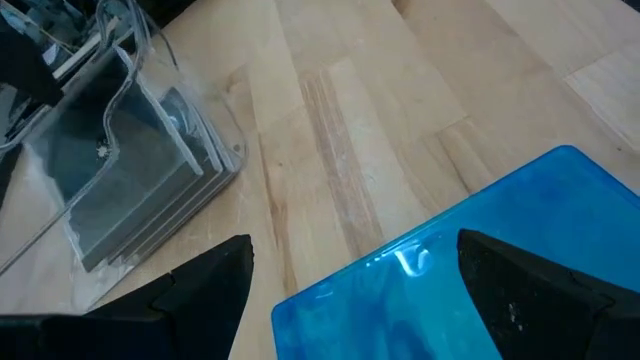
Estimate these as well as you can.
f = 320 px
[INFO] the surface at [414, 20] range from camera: 234 mm
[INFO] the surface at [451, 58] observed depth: 205 mm
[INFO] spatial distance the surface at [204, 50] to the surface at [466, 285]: 383 mm
